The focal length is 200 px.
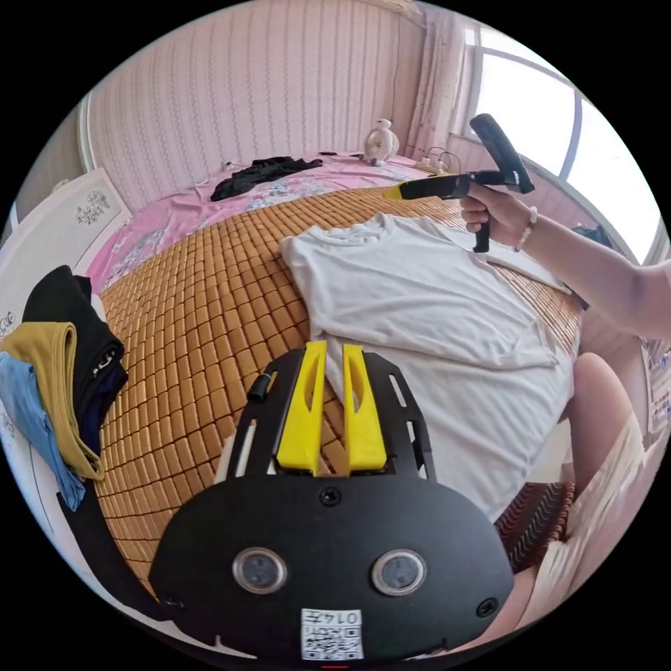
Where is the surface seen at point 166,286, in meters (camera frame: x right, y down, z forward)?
(-0.413, -0.134, 0.357)

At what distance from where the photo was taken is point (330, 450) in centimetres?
21.4

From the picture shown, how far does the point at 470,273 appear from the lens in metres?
0.393

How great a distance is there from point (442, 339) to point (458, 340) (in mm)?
30

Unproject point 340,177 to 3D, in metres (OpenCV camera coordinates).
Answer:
(0.015, -0.800, 0.757)

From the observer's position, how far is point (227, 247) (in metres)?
0.421

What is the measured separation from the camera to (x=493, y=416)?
23.0 centimetres

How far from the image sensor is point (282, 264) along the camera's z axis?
377mm

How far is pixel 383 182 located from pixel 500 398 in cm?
97.6

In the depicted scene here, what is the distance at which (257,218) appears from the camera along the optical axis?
505mm

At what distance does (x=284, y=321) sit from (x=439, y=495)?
297mm

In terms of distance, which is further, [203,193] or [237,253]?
[203,193]

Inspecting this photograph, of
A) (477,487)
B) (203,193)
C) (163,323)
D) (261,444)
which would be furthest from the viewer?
(203,193)

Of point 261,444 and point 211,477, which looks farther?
point 211,477

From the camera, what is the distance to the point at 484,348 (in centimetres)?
28.5

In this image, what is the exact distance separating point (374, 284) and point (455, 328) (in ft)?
0.541

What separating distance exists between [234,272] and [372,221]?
0.387 meters

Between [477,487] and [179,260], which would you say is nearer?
[477,487]

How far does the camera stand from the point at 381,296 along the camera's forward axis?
33.6 centimetres

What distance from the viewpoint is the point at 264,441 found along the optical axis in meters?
0.065

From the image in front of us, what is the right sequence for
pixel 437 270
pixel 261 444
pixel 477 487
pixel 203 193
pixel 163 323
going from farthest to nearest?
1. pixel 203 193
2. pixel 437 270
3. pixel 163 323
4. pixel 477 487
5. pixel 261 444

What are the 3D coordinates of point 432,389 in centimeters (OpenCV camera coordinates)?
(13.2, 6.6, 25.3)

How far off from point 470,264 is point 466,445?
42.6 centimetres
